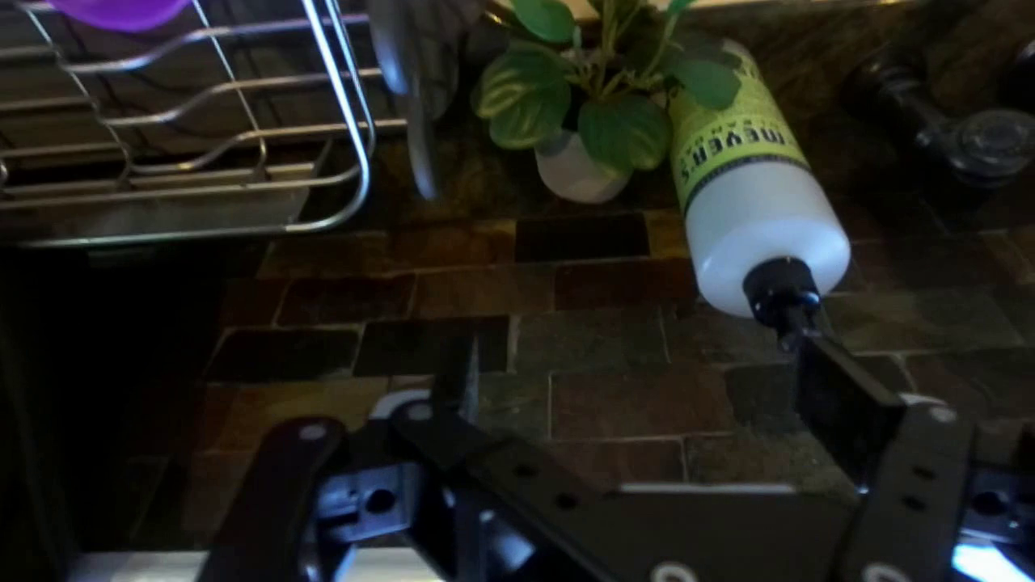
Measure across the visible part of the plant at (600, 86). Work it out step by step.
Actual size ≈ 13.2 cm
Edge pixels: (477, 86), (739, 86)
Size in pixels = 739 - 477 = 262 px
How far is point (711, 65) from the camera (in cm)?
30.7
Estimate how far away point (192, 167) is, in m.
0.34
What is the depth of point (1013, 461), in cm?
11.0
